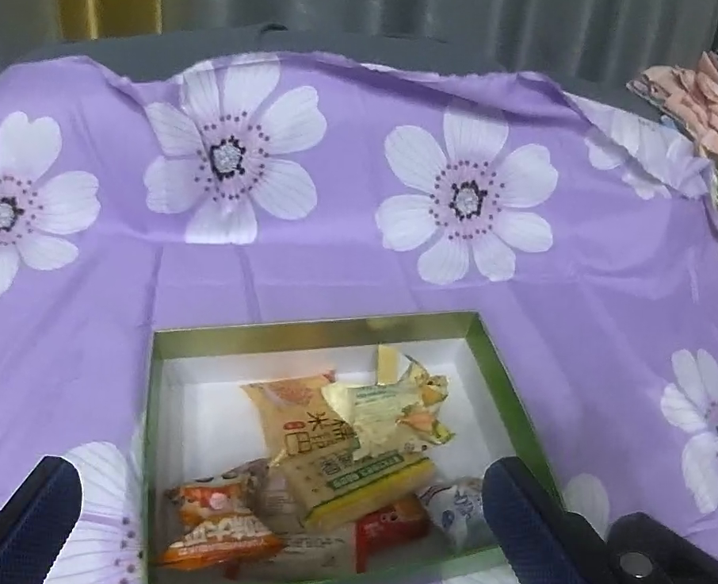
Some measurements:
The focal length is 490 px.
closer to viewer point [77, 11] vs point [684, 165] = point [684, 165]
closer to viewer point [54, 64] vs point [638, 442] = point [638, 442]
closer to viewer point [337, 267] vs point [665, 474] = point [665, 474]
point [285, 298] range from camera (mm) = 488
range point [285, 298] to point [665, 474] (mm) = 427
